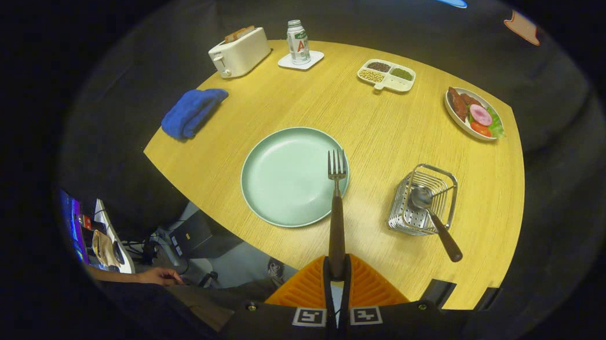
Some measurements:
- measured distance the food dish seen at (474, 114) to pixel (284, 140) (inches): 18.9
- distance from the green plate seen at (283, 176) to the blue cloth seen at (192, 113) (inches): 13.3
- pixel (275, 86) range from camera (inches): 19.8
